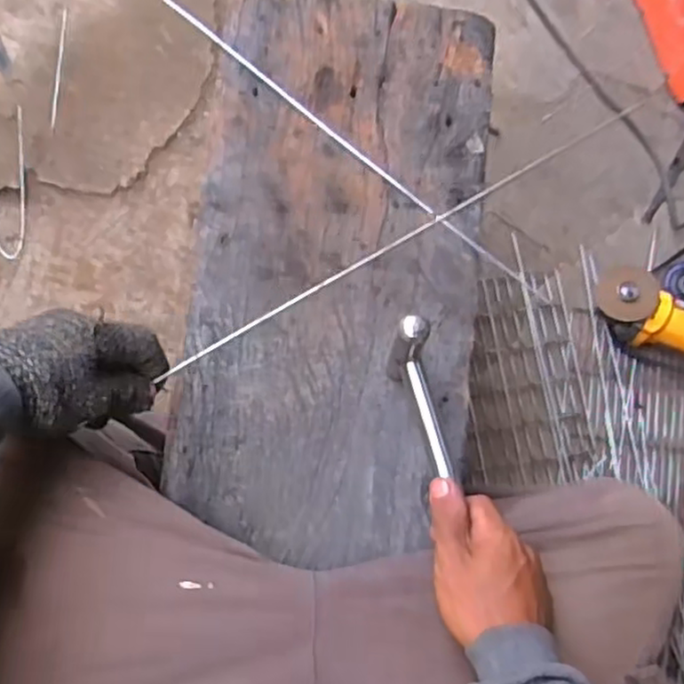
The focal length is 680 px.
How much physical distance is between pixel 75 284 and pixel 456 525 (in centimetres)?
73.8

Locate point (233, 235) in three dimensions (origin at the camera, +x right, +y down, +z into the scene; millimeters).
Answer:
(-98, -87, 609)

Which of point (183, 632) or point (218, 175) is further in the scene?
point (218, 175)

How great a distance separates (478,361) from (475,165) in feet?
1.374

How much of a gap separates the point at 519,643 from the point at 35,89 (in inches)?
41.16

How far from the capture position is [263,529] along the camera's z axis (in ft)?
1.772

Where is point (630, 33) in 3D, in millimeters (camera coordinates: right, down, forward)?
(445, -469, 1207)

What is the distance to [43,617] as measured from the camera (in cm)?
41.2

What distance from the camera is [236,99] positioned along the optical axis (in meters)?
0.647

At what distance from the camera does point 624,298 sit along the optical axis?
0.992 metres

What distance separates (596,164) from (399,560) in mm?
830

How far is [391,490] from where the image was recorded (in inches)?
21.94

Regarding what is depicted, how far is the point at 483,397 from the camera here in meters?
1.000

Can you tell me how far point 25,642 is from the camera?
0.401 m

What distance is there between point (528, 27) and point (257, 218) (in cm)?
77.8

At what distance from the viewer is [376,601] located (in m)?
0.485

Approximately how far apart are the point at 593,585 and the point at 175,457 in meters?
0.339

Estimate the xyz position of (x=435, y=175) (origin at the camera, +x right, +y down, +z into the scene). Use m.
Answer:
(0.080, -0.141, 0.648)

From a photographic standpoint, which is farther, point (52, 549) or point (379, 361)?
point (379, 361)

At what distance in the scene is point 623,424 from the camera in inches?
40.82
